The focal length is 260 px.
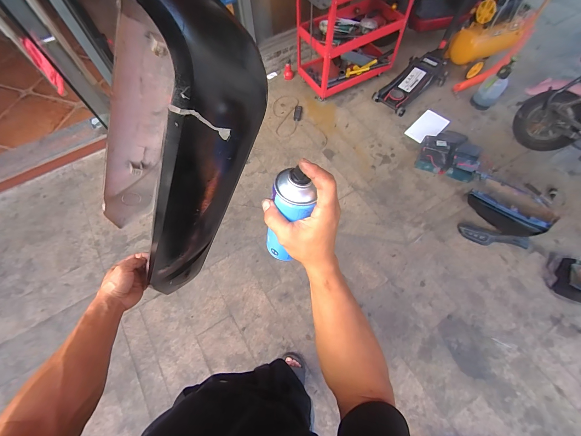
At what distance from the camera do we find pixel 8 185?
1.641 m

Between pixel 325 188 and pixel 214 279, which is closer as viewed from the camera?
pixel 325 188

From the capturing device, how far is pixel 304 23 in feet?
5.258

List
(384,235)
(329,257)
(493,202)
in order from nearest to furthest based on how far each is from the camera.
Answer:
1. (329,257)
2. (493,202)
3. (384,235)

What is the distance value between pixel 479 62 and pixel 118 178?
2.239 meters

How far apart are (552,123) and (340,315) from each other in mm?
1747

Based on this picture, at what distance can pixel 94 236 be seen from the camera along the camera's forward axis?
1519mm

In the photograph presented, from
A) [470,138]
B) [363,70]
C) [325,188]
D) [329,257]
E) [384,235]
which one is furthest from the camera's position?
[363,70]

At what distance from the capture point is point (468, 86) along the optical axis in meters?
1.711

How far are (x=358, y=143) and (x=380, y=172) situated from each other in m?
0.251

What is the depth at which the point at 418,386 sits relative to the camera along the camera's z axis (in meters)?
1.156

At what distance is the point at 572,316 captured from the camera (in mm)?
1198

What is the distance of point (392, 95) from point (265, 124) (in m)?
0.870

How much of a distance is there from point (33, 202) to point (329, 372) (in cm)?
209.4

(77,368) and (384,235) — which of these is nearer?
(77,368)

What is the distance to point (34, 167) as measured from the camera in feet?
5.483

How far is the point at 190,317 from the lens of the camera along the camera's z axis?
1.315 metres

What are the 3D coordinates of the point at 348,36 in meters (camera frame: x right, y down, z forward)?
(0.354, -1.105, 1.602)

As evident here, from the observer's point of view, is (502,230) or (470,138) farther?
(470,138)

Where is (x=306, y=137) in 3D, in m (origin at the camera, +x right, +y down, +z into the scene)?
(0.108, -0.542, 1.764)

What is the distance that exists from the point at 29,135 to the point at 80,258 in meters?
1.013

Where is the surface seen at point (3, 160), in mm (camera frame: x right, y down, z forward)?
(-1788, -361, 1642)

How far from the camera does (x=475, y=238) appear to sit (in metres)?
1.369
